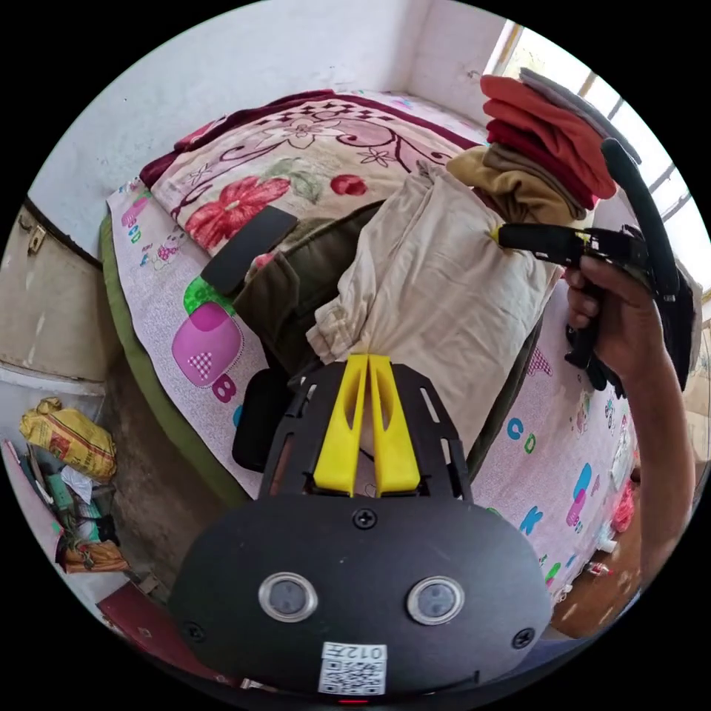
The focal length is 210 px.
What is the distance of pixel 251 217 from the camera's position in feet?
0.772

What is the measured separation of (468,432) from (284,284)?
6.83 inches

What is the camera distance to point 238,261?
0.219 m

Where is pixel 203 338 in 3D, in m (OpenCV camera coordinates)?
(-0.197, -0.027, 0.219)

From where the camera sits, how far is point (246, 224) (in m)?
0.228

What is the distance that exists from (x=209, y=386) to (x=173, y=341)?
0.292ft

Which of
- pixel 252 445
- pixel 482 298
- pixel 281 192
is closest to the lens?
pixel 482 298

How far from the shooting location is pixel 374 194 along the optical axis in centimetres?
26.8

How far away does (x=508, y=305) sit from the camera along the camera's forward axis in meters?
0.137

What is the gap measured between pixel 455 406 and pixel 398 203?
169mm

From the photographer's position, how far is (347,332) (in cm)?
13.7

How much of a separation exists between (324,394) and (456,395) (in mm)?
92

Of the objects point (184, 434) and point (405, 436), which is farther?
point (184, 434)

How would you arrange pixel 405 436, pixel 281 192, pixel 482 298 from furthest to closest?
1. pixel 281 192
2. pixel 482 298
3. pixel 405 436

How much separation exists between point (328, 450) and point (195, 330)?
261 mm

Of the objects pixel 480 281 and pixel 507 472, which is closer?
pixel 480 281

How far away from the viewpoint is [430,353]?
0.437 ft

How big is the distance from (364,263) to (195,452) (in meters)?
0.278

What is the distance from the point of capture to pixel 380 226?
14.4 cm

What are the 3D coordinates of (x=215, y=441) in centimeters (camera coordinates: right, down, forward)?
(-16.9, 9.7, 19.9)

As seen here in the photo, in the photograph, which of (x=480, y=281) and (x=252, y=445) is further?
(x=252, y=445)

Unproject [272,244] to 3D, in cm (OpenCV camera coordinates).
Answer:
(-10.9, -14.6, 22.7)

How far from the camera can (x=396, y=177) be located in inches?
11.23
